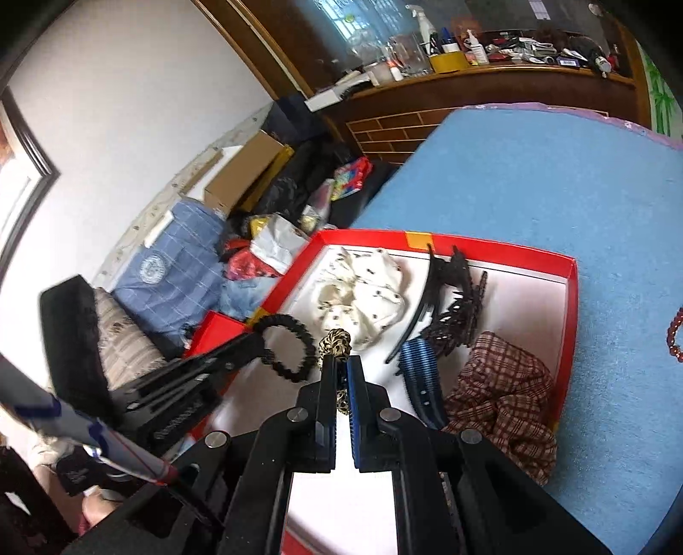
Input: Can you tell how far pixel (x=173, y=372) is from the camera?
Output: 6.7 inches
Input: Distance of pixel (x=433, y=393) from the lens?
Output: 4.8 inches
Input: Is the separation between pixel (x=366, y=153) and the camera under 23 inches? (yes/no)
Output: no
